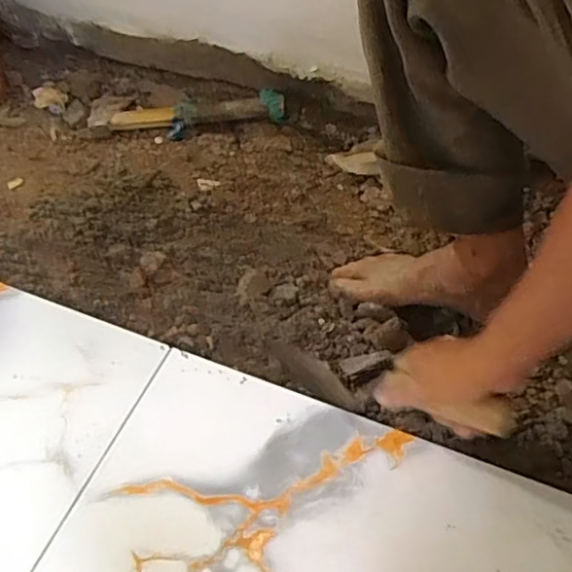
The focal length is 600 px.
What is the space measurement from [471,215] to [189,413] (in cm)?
36.0

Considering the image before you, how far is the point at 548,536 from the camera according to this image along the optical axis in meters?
0.547

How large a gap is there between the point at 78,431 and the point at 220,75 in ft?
2.068

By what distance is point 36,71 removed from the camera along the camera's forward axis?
3.474ft

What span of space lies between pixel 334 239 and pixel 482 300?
0.781 feet

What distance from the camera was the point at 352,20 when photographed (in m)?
0.856

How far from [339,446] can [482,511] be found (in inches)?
5.74

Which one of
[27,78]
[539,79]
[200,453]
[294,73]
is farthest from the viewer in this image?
[27,78]

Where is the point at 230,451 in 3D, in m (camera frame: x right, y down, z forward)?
(-0.057, 0.168, 0.606)

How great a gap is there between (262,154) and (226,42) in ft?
0.592

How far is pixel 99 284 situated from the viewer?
30.46 inches

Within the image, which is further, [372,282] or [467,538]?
[372,282]

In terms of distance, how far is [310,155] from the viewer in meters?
0.943

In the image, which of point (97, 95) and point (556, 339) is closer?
point (556, 339)

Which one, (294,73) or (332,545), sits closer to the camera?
(332,545)

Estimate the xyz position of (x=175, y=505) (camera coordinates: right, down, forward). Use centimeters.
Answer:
(-10.5, 20.8, 56.9)

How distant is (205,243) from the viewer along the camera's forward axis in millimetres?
815

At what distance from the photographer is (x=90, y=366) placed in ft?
2.154

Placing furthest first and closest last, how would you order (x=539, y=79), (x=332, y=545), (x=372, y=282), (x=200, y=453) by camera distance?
(x=372, y=282)
(x=200, y=453)
(x=332, y=545)
(x=539, y=79)

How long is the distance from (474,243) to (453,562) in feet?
1.047

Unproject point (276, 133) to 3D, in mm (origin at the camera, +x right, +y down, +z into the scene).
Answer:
(-15, -247, 966)

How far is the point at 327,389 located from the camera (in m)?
0.642

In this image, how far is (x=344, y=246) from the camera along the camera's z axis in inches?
33.07
